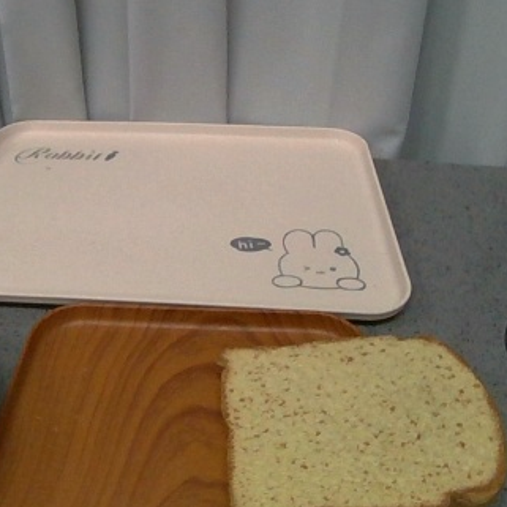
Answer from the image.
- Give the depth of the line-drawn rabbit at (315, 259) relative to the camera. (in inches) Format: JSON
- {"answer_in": 19.4}
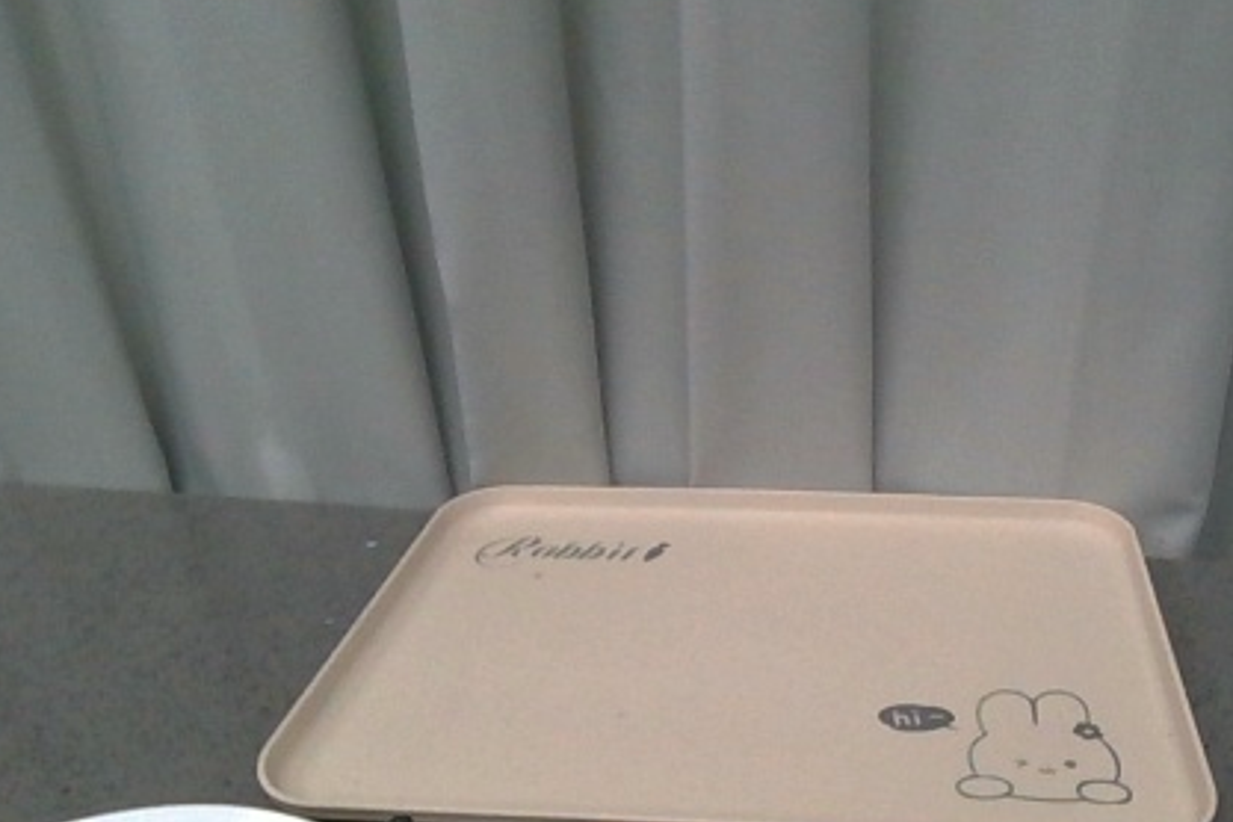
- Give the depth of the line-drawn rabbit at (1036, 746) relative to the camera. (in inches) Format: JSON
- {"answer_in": 19.4}
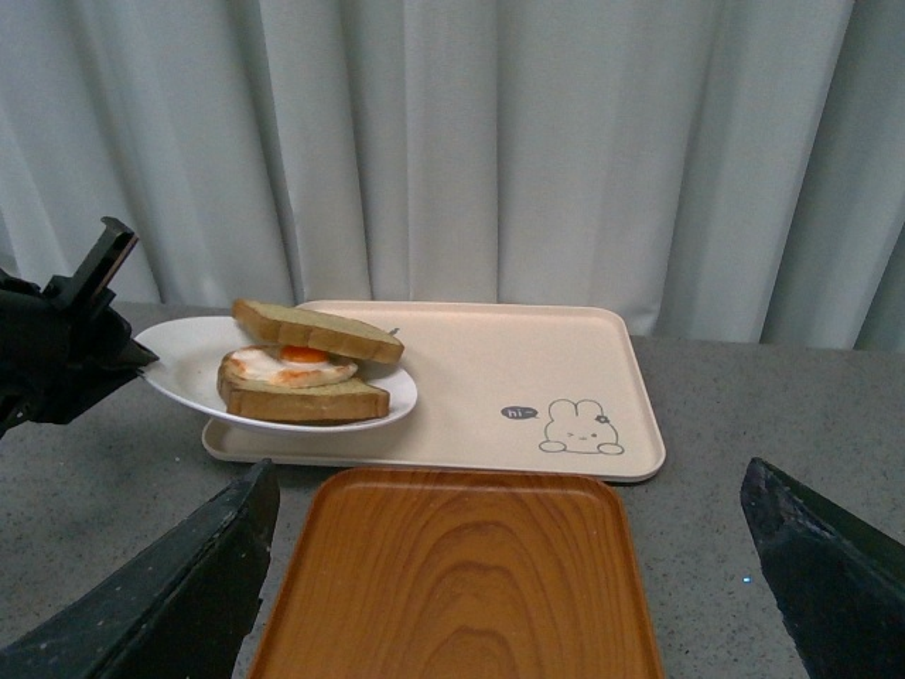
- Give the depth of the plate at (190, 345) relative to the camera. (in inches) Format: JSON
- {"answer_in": 18.3}
